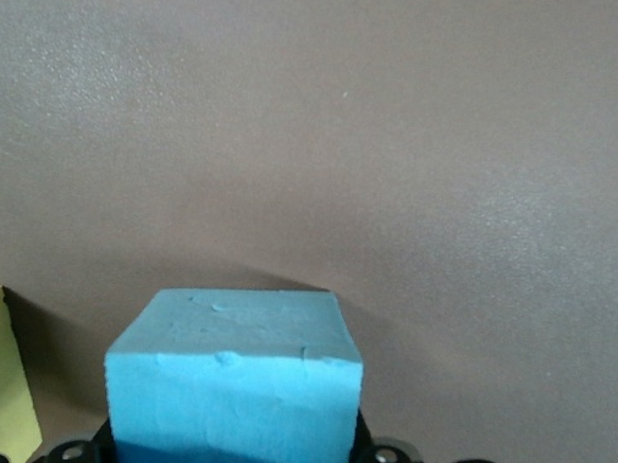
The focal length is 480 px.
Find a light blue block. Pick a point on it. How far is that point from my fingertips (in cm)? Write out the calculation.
Where the fingertips would meet: pixel (241, 423), depth ≈ 16.4 cm
Light blue block: pixel (233, 385), depth ≈ 11.1 cm
Ahead = object depth - fingertip depth = 11.1 - 16.4 = -5.3 cm
Right of the fingertips ≈ 0.2 cm
Down from the fingertips ≈ -2.9 cm
Total distance = √(ahead² + right² + down²) = √((-5.3)² + 0.2² + (-2.9)²) = 6.0 cm
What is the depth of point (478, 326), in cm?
17.1
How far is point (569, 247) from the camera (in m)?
0.165
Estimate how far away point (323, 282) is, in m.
0.169
